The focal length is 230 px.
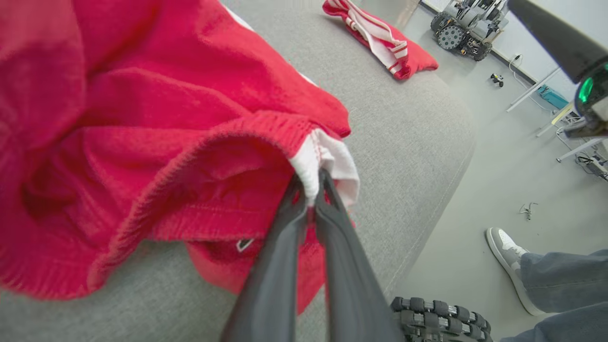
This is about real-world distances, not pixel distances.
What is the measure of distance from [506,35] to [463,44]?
0.729 m

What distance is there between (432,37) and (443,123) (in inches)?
100.31

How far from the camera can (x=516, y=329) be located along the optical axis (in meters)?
0.592

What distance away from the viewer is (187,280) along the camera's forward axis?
4.53 inches

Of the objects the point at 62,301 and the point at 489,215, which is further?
the point at 489,215

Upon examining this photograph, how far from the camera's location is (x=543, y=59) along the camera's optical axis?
228.2 cm

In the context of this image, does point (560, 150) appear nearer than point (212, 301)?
No

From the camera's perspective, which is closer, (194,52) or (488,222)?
(194,52)

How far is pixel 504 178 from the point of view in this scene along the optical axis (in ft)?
3.520

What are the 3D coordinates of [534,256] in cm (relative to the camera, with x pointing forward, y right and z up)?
(64.9, 68.2, -27.3)

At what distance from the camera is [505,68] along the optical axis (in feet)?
8.065

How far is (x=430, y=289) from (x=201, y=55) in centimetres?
70.1

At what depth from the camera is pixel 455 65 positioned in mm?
1961

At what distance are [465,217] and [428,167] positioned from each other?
69.2 cm

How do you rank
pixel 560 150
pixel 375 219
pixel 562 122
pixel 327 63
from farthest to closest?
pixel 562 122, pixel 560 150, pixel 327 63, pixel 375 219

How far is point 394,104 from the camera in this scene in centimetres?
30.5

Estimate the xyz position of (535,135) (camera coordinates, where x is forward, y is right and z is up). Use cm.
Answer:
(161.8, 168.9, 21.0)

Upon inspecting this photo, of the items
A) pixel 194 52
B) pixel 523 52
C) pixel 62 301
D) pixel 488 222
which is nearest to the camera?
pixel 62 301

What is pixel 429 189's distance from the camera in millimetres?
254

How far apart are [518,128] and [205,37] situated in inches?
84.19

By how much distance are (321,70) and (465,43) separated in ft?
8.753

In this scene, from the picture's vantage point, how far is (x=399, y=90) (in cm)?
33.5

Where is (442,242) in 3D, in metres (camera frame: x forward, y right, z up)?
(0.684, 0.417, -0.236)
